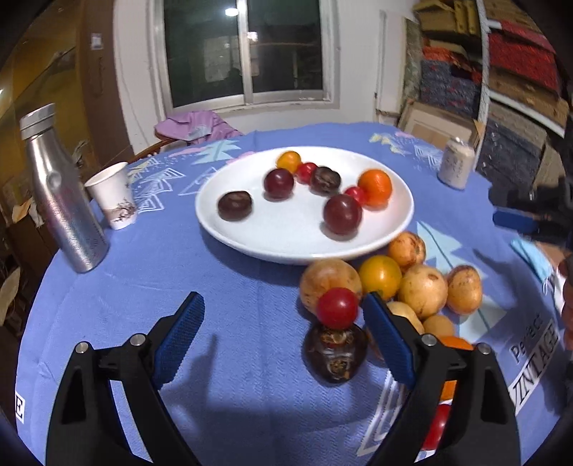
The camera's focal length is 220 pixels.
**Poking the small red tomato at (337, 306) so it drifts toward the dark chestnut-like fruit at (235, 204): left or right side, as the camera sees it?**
Right.

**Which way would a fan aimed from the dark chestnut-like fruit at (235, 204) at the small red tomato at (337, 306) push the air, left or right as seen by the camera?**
Right.

